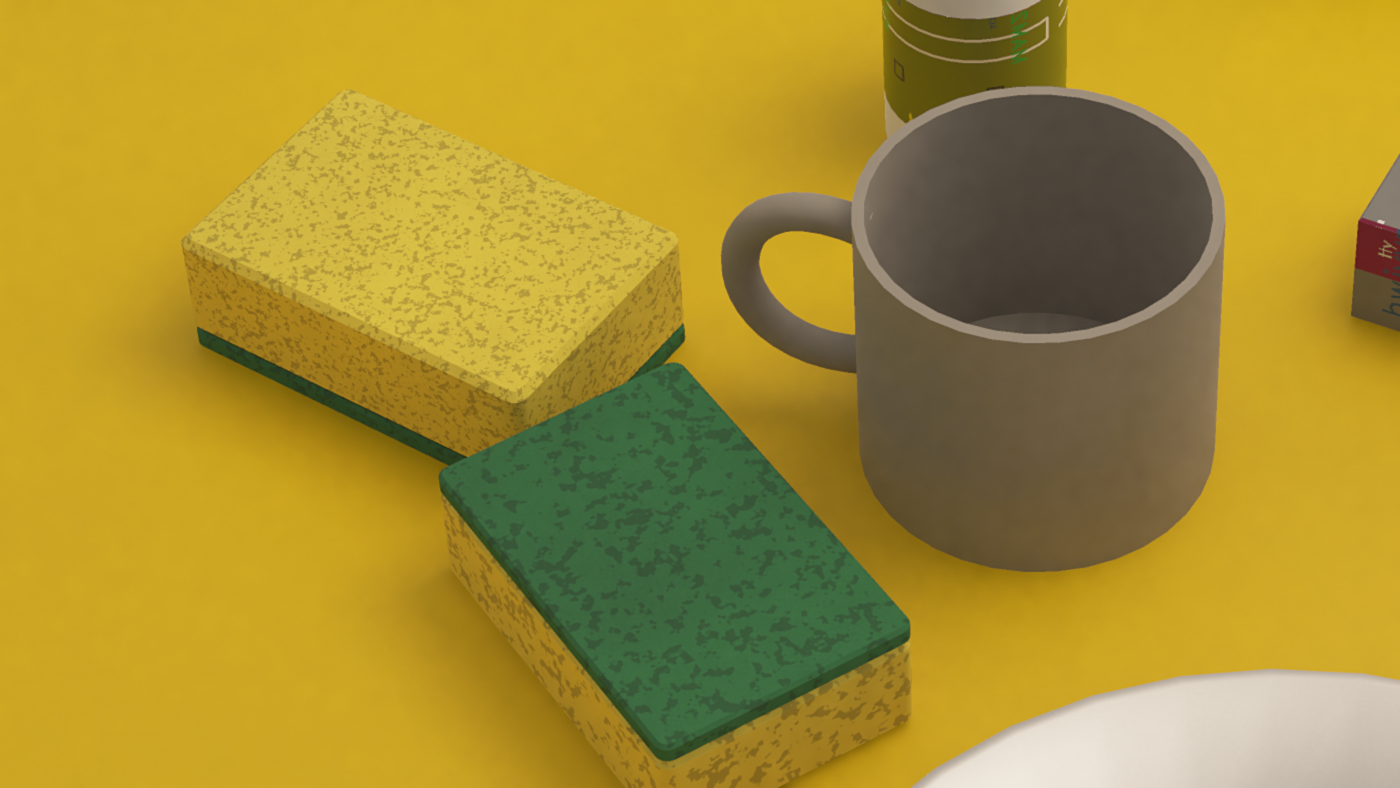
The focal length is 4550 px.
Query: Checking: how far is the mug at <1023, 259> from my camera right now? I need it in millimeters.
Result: It's 1176 millimetres away.
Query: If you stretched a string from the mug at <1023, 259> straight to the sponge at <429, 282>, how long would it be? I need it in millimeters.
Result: Close to 153 millimetres.
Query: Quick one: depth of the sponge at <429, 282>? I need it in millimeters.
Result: Approximately 1159 millimetres.
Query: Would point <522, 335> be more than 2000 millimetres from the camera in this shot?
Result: no
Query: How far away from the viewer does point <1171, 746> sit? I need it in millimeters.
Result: That's 1066 millimetres.
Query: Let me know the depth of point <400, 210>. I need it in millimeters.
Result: I'd say 1178 millimetres.
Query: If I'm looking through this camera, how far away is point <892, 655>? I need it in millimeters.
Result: About 1078 millimetres.
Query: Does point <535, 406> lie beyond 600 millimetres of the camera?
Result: yes
